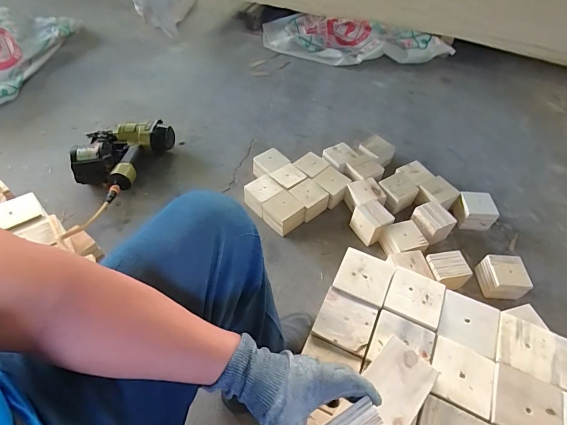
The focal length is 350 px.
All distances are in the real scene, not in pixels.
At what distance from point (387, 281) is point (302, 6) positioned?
2382 mm

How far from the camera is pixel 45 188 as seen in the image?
1.12 metres

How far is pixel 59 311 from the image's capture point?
11.86 inches

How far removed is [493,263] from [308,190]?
1.791 feet

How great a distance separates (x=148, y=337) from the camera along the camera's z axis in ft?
1.14

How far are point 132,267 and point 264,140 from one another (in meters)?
1.03

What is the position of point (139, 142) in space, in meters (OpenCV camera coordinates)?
(-0.480, -0.234, 1.165)

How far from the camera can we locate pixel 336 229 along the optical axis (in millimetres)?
1085

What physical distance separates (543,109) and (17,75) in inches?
91.68

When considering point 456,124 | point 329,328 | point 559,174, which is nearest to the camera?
point 329,328

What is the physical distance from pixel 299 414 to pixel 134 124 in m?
1.09

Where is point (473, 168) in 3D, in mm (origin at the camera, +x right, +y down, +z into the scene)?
(724, -166, 1327)

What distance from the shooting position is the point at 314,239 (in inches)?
41.72

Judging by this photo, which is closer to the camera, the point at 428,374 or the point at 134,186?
the point at 428,374

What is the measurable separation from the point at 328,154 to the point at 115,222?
0.72m

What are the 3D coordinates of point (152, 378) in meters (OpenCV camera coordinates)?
(-0.140, 0.177, 0.372)

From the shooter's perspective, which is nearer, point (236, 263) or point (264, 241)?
point (236, 263)

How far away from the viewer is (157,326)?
352 mm

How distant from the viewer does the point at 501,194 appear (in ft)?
4.02

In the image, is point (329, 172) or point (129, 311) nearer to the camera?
point (129, 311)

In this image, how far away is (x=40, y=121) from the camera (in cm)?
134.1

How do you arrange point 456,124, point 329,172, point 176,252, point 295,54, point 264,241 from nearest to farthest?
point 176,252 → point 264,241 → point 329,172 → point 456,124 → point 295,54

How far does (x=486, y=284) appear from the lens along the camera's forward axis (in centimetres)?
93.2
